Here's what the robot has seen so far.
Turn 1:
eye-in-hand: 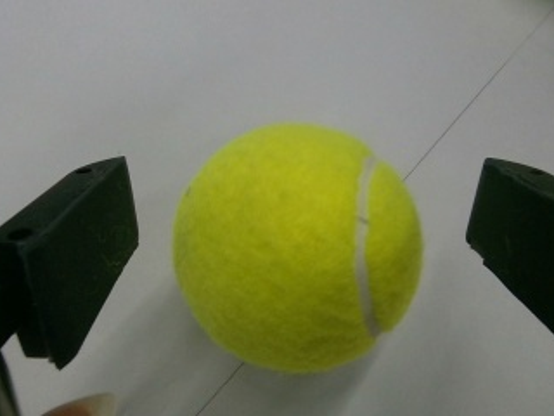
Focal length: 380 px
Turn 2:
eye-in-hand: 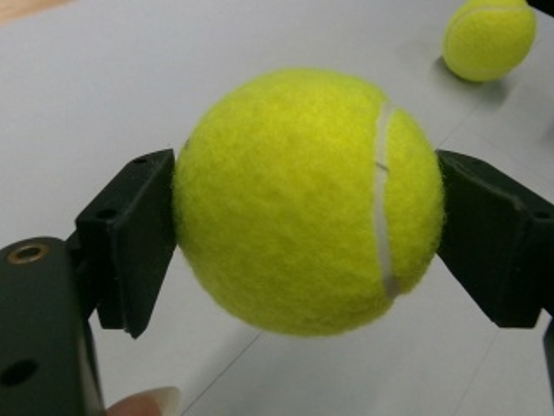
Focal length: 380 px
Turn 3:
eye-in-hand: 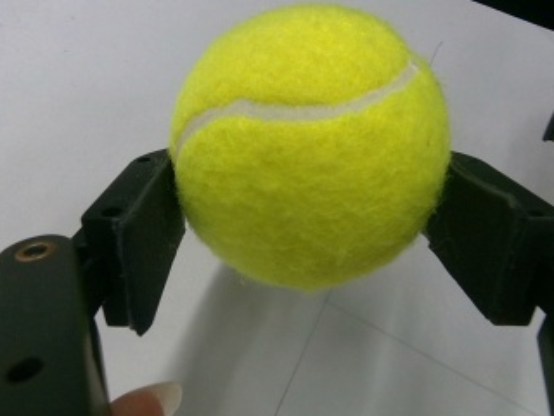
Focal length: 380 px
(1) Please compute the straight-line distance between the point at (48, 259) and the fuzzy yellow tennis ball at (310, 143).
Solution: 5.1 centimeters
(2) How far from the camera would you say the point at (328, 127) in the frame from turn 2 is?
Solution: 6.4 centimeters
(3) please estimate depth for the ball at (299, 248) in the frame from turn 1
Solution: 7.3 centimeters
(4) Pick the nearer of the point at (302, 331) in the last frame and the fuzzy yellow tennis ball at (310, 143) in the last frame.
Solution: the fuzzy yellow tennis ball at (310, 143) in the last frame
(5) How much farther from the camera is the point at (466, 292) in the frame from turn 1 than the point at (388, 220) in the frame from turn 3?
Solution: 7.4 centimeters
